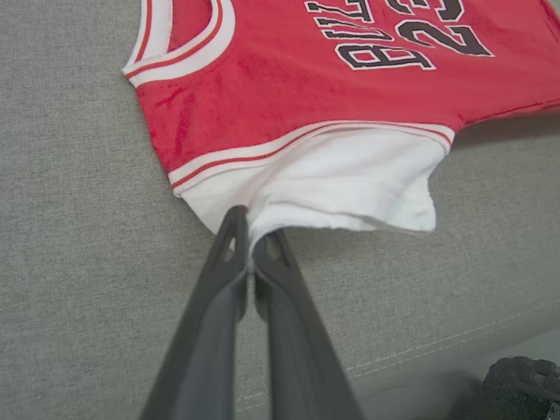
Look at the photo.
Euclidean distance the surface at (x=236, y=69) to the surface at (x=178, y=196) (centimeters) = 10.1
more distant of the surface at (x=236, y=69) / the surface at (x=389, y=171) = surface at (x=236, y=69)
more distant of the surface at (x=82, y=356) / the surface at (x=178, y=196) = surface at (x=178, y=196)
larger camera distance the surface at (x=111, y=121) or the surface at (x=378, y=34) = surface at (x=378, y=34)
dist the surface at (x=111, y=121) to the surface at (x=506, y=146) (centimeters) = 30.6
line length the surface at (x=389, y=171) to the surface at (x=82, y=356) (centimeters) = 17.6
